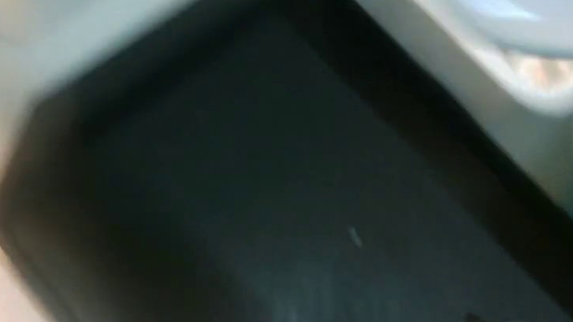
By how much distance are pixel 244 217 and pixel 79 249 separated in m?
0.109

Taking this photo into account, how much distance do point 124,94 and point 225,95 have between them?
7.1cm

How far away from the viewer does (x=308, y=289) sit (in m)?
0.463

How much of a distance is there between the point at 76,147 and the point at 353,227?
7.65 inches

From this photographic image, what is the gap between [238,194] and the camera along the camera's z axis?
0.480m

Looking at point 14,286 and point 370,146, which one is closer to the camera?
point 14,286

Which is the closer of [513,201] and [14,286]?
[14,286]

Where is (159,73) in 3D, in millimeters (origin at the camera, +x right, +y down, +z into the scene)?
(-88, -61, 493)

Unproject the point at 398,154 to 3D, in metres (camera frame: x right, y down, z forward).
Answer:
(0.079, -0.004, 0.515)

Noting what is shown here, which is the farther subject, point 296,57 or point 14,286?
point 296,57

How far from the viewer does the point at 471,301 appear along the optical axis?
48.1cm

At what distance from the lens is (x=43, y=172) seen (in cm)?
45.9

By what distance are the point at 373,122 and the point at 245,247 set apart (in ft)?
0.443

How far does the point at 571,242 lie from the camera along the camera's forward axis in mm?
508

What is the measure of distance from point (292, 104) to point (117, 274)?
17.5 centimetres

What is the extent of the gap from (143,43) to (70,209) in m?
0.134

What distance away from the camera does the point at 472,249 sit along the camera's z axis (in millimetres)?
496

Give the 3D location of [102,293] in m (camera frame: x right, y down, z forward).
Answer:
(-0.115, 0.083, 0.435)

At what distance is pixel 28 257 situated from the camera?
0.435 meters

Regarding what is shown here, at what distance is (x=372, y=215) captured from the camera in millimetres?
493

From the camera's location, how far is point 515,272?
1.625 feet
